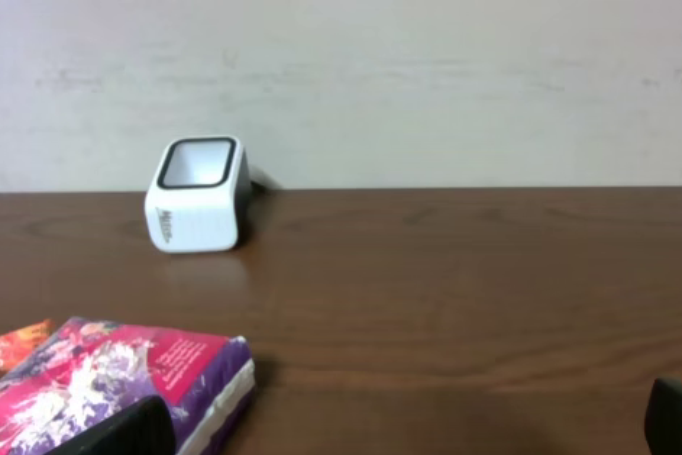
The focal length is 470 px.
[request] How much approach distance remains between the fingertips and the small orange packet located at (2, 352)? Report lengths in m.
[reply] 0.183 metres.
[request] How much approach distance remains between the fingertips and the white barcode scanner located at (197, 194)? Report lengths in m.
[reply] 0.369 metres.
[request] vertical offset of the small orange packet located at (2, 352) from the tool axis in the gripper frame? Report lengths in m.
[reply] 0.115 metres down.
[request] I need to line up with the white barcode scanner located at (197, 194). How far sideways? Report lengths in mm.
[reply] 198 millimetres left.
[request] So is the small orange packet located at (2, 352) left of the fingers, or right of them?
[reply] Left.
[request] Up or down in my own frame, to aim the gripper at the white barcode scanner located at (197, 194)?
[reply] Down.
